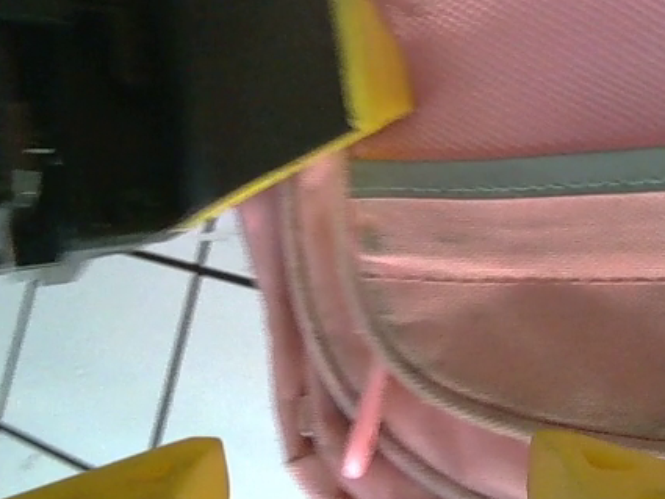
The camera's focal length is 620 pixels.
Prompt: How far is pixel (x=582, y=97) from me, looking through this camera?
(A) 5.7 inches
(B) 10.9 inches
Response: (A) 5.7 inches

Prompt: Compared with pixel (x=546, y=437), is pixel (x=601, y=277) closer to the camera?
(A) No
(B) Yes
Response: (A) No

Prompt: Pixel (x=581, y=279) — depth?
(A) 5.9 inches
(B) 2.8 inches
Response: (A) 5.9 inches

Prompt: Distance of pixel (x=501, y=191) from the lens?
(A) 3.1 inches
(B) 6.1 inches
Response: (B) 6.1 inches

